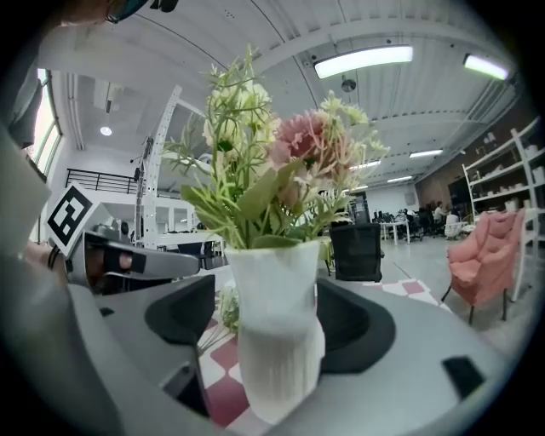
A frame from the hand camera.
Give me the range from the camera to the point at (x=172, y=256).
Maybe 11.3 centimetres.
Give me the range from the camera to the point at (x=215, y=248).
Maybe 420.4 centimetres.
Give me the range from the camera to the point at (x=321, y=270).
Maybe 261.4 centimetres.
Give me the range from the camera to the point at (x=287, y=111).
Maybe 177.1 centimetres.
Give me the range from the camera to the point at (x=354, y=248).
Maybe 110.0 centimetres.
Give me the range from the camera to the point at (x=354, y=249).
Maybe 110.1 centimetres.
